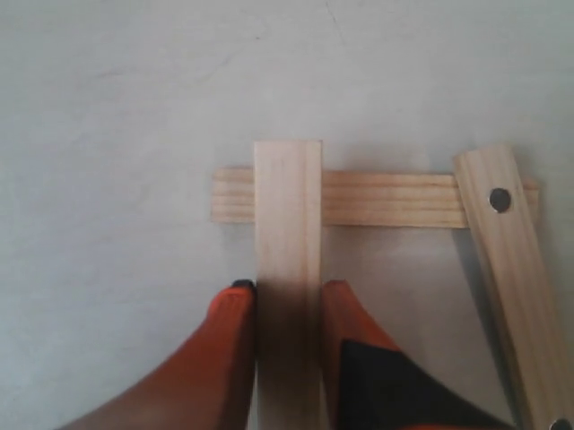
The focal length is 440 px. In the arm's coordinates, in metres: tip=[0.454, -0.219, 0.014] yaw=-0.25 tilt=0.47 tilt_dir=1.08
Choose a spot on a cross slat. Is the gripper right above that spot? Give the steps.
Cross slat: pixel (386, 198)
Spot straight below the gripper: (292, 312)
Gap right in the picture: about 0.033 m
Gap up in the picture: about 0.033 m
Picture right, in the arm's axes = (cos(yaw), sin(yaw)) = (cos(-0.25), sin(-0.25)) = (0.969, -0.247)
Picture up, in the arm's axes = (-sin(yaw), cos(yaw)) = (0.247, 0.969)
Move = gap right * picture right + gap up * picture up = 0.033 * (0.969, -0.247) + 0.033 * (0.247, 0.969) = (0.040, 0.024) m
Target = tip + move = (0.454, -0.219) + (0.040, 0.024) = (0.494, -0.195) m
Length of the move = sqrt(0.040^2 + 0.024^2) = 0.047 m
Lined up (within 0.02 m)? 0.047 >= 0.02, so no
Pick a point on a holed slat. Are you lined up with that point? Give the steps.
Holed slat: pixel (511, 269)
Spot straight below the gripper: (292, 312)
Gap right in the picture: about 0.066 m
Gap up in the picture: about 0.011 m
Picture right, in the arm's axes = (cos(yaw), sin(yaw)) = (cos(-0.25), sin(-0.25)) = (0.969, -0.247)
Picture up, in the arm's axes = (-sin(yaw), cos(yaw)) = (0.247, 0.969)
Move = gap right * picture right + gap up * picture up = 0.066 * (0.969, -0.247) + 0.011 * (0.247, 0.969) = (0.067, -0.006) m
Target = tip + move = (0.454, -0.219) + (0.067, -0.006) = (0.521, -0.225) m
Length of the move = sqrt(0.067^2 + (-0.006)^2) = 0.067 m
Lined up (within 0.02 m)? 0.067 >= 0.02, so no
